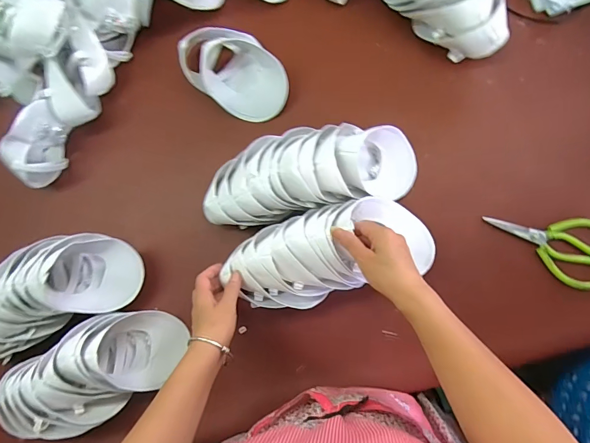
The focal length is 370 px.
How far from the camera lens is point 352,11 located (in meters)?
0.65

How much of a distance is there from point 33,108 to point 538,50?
817 mm

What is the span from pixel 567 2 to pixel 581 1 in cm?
2.4

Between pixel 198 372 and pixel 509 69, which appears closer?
pixel 198 372

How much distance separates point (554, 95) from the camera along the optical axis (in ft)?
1.97

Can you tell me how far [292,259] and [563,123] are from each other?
48.3 cm

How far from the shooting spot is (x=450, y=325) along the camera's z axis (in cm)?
40.1

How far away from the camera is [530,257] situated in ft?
1.90

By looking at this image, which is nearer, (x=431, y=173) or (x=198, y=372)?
(x=198, y=372)

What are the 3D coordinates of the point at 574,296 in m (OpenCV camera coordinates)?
(0.423, 0.114, 0.565)

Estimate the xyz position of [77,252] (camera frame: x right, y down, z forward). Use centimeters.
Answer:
(-36.0, 5.1, 62.0)

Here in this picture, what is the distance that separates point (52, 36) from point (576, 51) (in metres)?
0.83

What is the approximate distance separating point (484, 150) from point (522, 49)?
176 millimetres

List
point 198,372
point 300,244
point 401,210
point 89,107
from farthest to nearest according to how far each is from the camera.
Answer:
1. point 89,107
2. point 401,210
3. point 300,244
4. point 198,372

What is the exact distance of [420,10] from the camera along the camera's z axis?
59.2 centimetres

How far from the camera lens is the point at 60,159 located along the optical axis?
2.218 ft

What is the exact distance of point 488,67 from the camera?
61.6 centimetres

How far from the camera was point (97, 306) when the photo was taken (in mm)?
608

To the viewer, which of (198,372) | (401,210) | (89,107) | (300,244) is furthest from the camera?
(89,107)

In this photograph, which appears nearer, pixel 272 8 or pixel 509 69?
pixel 509 69

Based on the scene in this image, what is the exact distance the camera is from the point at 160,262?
0.68 metres

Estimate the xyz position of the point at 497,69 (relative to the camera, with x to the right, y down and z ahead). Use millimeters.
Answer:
(334, -250, 614)

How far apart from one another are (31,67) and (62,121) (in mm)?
106
